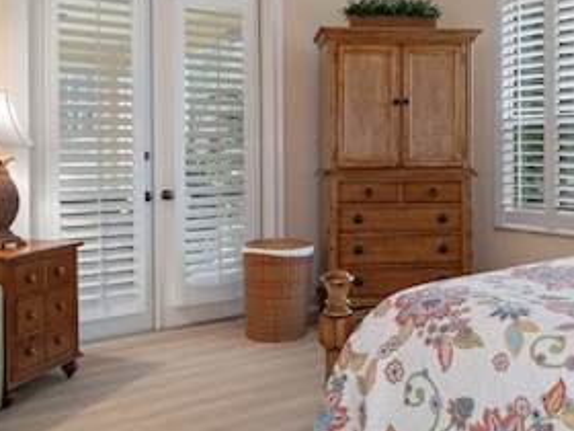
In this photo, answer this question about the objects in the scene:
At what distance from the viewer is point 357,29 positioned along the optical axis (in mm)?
4235

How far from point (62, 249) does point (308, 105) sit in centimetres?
214

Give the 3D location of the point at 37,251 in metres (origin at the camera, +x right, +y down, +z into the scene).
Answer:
(-1.21, 0.17, 3.37)

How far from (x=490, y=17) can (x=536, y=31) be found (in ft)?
1.34

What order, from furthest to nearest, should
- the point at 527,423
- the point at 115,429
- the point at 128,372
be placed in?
the point at 128,372
the point at 115,429
the point at 527,423

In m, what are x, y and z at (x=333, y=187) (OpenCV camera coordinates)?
(0.30, -0.19, 4.30)

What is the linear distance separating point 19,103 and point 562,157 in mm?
3309

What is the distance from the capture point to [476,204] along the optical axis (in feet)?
15.9

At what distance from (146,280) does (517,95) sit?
2780 mm

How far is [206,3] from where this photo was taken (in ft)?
14.7

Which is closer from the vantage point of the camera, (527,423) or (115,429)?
(527,423)

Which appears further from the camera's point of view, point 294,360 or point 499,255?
point 499,255

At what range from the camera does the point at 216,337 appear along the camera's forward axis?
439 centimetres

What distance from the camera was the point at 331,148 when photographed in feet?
14.2

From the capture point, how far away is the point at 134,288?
4358mm

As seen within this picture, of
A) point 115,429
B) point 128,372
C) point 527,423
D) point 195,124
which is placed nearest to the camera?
point 527,423

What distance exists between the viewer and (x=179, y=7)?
171 inches

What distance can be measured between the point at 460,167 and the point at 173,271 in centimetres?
201

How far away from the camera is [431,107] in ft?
14.2

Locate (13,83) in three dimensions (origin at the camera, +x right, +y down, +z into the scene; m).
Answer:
(-1.53, -0.75, 3.78)

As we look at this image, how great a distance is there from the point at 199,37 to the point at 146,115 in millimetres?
650

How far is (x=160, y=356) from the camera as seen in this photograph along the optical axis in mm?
4034

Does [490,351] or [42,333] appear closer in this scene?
[490,351]
